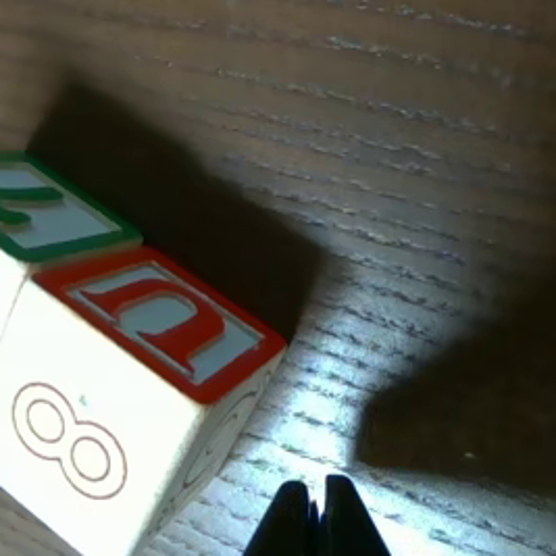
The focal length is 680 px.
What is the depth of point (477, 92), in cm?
9.0
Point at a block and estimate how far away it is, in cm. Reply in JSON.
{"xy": [136, 361], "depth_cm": 8.2}
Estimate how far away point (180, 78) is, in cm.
10.5
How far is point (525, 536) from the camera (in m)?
0.099
